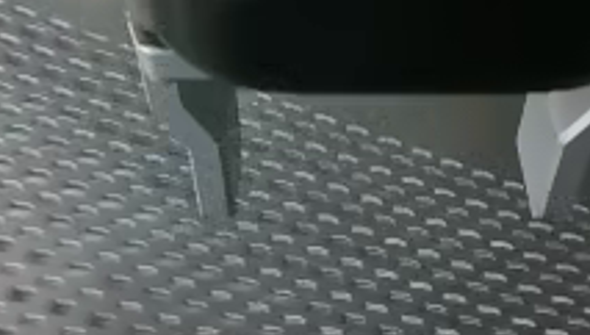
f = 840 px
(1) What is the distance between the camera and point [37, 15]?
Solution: 48.1 centimetres
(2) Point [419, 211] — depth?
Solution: 47.2 centimetres
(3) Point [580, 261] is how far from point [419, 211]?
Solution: 9.7 centimetres
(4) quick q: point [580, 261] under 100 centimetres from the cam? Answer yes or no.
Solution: Yes
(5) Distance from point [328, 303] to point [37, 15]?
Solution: 23.0 centimetres
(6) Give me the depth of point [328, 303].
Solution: 43.9 centimetres
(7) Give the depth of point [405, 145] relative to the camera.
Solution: 48.9 centimetres
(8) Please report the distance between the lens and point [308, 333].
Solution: 43.0 centimetres
